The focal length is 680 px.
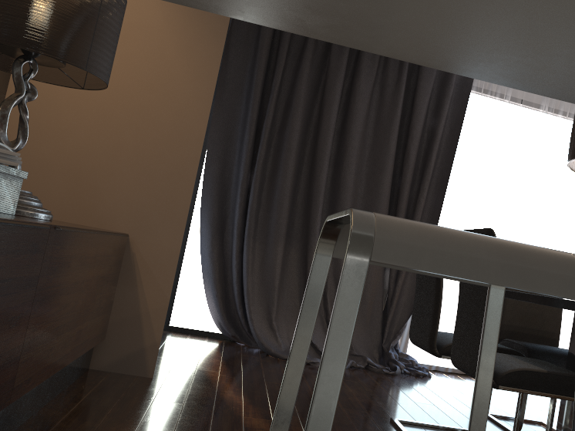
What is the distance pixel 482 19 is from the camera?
58 cm

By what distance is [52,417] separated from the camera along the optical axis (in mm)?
2587

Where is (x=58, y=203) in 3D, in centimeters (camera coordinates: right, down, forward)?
(-112, -6, 355)

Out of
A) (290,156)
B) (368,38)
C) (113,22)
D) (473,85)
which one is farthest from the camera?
(473,85)

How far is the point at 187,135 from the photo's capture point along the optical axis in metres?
3.60

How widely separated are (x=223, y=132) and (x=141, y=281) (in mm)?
2003

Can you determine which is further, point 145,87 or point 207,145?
point 207,145

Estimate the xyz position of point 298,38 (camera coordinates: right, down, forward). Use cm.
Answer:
(9, -140, 537)

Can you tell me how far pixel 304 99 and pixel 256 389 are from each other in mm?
2441

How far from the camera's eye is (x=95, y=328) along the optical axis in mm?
3196

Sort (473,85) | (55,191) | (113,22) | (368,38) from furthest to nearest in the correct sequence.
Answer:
(473,85) > (55,191) > (113,22) > (368,38)

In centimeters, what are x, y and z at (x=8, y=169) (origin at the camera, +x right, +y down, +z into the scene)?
(-92, -15, 239)

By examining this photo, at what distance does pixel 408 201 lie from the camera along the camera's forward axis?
18.0 ft

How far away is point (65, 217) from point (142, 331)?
0.68m

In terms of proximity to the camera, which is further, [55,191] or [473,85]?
[473,85]

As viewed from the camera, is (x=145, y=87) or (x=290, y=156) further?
(x=290, y=156)

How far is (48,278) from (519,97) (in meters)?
4.73

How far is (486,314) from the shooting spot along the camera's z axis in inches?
45.9

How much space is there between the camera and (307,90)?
5.28 meters

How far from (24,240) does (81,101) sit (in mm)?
1824

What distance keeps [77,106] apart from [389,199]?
2.68 m

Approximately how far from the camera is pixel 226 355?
15.3ft

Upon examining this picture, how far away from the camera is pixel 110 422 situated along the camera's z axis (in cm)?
264
